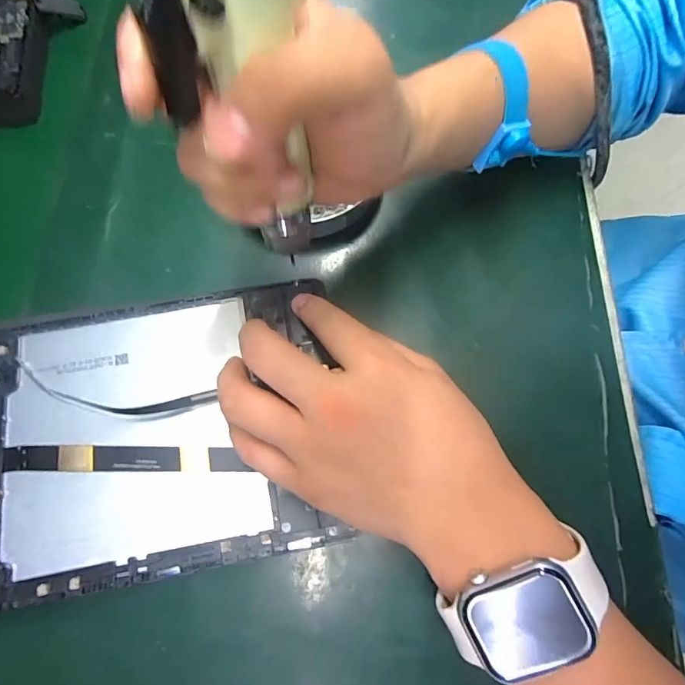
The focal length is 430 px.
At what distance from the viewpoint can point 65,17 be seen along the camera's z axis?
0.363 metres

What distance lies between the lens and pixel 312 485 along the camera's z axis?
194mm

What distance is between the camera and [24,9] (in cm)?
34.1

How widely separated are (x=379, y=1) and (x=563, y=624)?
1.531 ft

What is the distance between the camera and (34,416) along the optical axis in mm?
235

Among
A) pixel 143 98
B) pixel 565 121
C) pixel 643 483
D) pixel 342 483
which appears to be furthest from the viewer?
pixel 565 121

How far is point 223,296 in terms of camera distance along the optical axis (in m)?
0.262

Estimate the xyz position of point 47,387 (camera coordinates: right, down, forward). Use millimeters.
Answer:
(-167, 26, 240)

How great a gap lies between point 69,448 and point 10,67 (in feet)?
0.992

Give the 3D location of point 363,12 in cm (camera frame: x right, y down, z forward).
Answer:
(1.8, -29.1, 38.5)

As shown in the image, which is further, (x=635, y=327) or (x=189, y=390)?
(x=635, y=327)

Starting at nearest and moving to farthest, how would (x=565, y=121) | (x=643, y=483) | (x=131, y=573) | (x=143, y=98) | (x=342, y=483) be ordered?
(x=143, y=98) < (x=342, y=483) < (x=131, y=573) < (x=643, y=483) < (x=565, y=121)

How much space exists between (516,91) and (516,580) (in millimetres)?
240

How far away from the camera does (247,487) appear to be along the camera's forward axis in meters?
0.227

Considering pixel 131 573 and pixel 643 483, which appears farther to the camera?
pixel 643 483

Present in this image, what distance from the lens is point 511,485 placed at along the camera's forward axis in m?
0.197

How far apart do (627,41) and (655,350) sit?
20.3 cm

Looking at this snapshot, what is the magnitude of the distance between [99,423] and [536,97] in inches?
12.91

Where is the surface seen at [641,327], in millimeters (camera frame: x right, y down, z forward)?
(228, -11, 333)

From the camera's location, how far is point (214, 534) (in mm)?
221

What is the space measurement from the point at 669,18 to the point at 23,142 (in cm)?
44.3

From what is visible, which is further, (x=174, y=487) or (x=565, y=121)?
(x=565, y=121)

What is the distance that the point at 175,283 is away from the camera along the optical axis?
0.289 m
